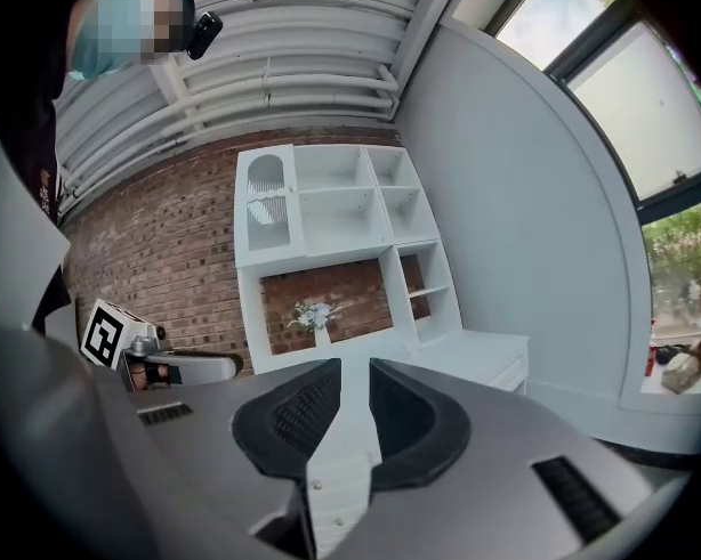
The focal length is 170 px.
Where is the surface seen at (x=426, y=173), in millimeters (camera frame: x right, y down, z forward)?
(622, -868, 1204)

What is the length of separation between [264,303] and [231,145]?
4.569ft

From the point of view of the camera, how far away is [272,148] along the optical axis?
2.486 feet

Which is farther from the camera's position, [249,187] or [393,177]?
[393,177]

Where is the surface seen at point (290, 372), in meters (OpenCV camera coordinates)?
(-0.033, 0.051, 0.085)

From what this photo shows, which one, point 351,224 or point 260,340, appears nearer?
point 260,340

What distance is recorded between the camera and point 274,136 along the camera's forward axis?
1.15 m

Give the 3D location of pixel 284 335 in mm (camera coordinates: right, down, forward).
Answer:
(-380, 326, 943)

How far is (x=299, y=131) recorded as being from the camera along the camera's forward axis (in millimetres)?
1195

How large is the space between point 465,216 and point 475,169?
30.3 centimetres

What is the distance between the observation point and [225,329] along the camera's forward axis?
87.9cm

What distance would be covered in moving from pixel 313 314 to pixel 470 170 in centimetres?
123.7

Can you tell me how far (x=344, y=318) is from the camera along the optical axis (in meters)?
1.02

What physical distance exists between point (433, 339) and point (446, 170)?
112.1 cm

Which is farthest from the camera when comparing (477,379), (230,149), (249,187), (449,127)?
(230,149)

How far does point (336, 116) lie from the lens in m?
1.27

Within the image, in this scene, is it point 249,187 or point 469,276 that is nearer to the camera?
point 249,187

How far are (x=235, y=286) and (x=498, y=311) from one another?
1.59 metres

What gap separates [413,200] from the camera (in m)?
0.98

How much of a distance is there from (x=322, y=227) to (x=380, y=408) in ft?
3.35

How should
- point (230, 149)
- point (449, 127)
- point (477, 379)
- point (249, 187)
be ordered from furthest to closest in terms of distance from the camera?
point (230, 149) > point (449, 127) > point (249, 187) > point (477, 379)

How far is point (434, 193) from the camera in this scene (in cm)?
118.0

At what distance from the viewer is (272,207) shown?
720mm
